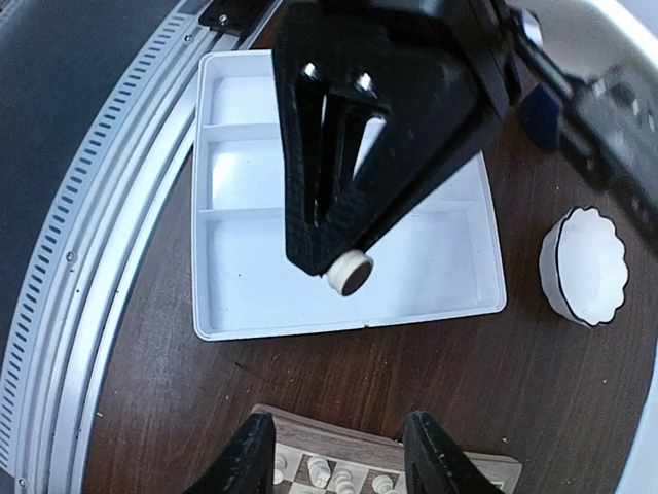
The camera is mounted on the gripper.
Which way to the white scalloped bowl located at (x=583, y=272) from the tool tip, left or right?
=> Right.
Work out how far the gripper fingertips are from the white tray located at (x=437, y=261). Round it.
=> 0.26 meters.
how much further forward from the fingertips to the white scalloped bowl located at (x=583, y=272)
Round it.
=> 0.25 meters.
